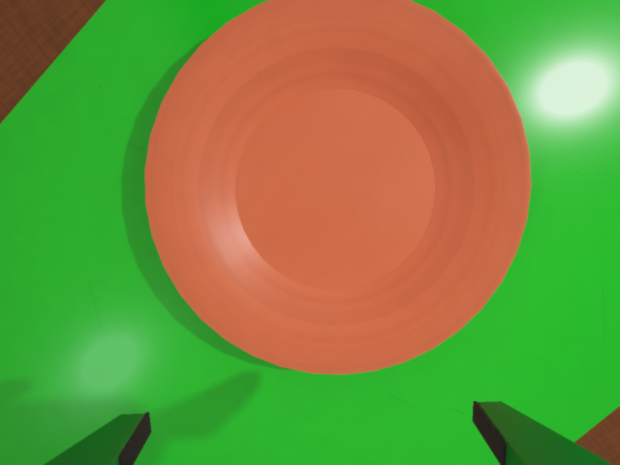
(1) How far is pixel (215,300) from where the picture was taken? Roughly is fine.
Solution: Maybe 199 mm.
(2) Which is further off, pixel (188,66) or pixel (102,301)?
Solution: Probably pixel (102,301).
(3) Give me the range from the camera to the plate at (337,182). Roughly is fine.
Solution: It's about 203 mm away.
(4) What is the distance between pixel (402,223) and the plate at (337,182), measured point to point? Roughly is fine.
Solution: They're about 38 mm apart.
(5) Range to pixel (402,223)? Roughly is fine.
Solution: Estimated at 206 mm.
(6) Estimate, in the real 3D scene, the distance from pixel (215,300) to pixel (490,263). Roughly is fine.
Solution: approx 132 mm
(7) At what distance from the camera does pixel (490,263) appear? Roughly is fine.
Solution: Somewhere near 194 mm.
